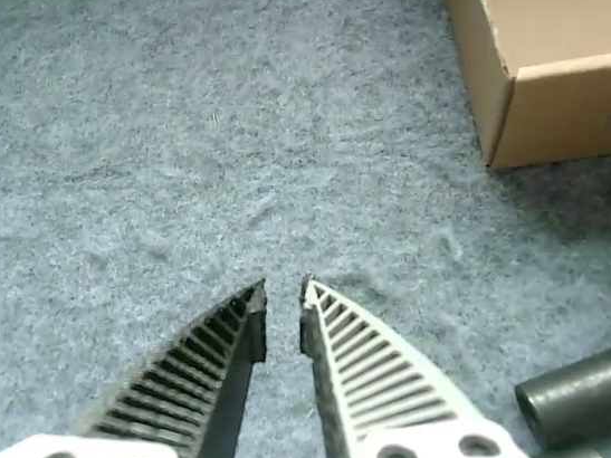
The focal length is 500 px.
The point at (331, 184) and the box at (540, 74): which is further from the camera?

the point at (331, 184)

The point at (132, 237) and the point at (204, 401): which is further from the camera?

the point at (132, 237)

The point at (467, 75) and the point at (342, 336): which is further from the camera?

the point at (467, 75)

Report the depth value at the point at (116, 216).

around 21.1 cm

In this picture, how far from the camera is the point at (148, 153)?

around 22.0 cm

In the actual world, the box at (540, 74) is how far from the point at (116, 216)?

around 16.4 cm

